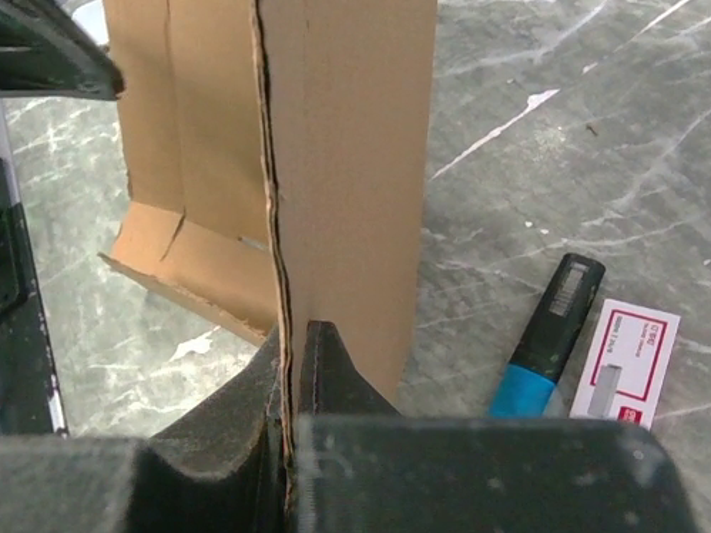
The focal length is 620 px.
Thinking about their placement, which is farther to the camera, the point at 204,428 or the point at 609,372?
the point at 609,372

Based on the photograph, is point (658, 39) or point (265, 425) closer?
point (265, 425)

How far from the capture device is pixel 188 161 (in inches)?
16.91

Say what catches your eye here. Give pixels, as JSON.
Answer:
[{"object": "blue band", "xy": [525, 392]}, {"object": "cardboard", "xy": [345, 131]}]

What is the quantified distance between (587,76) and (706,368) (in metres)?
0.20

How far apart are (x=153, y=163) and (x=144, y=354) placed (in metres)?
0.14

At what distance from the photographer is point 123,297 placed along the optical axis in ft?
1.62

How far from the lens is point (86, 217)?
547 mm

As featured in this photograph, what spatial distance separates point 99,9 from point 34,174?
0.19 m

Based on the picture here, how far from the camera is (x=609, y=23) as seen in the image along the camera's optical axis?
16.35 inches

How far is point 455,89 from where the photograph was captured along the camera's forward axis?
0.44 meters

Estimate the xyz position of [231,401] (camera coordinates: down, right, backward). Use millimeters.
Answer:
(20, -19, -92)

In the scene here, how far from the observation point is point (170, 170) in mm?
440

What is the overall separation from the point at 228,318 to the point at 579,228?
0.23 m

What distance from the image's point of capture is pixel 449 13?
1.549 feet

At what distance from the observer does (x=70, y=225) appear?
551 millimetres

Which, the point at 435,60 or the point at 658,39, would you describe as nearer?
the point at 658,39

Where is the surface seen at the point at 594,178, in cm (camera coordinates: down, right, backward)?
(-5.3, 14.5, -37.9)
